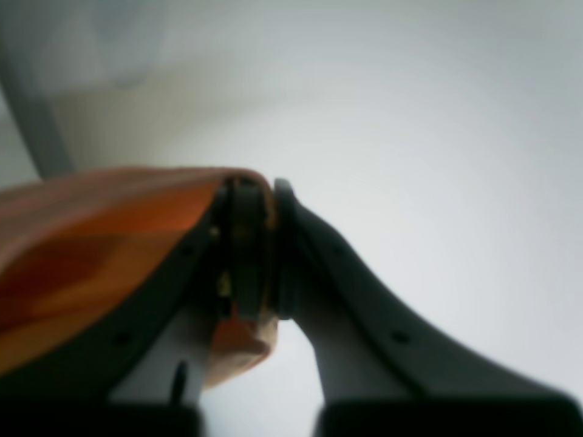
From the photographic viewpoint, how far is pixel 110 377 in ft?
0.156

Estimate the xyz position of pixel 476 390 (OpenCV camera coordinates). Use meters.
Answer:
(0.026, 0.025, 0.050)

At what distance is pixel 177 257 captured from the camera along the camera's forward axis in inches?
3.20

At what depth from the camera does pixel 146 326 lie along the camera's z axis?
59mm

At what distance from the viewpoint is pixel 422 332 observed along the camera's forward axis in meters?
0.062

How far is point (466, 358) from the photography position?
0.187 ft

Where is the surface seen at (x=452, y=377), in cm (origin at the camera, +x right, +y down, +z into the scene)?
(2.4, 2.4, 5.2)

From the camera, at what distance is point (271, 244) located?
9.8 centimetres

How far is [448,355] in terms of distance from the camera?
5.7 cm

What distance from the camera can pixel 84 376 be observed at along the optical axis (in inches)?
1.87

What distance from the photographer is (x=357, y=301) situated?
0.220 ft
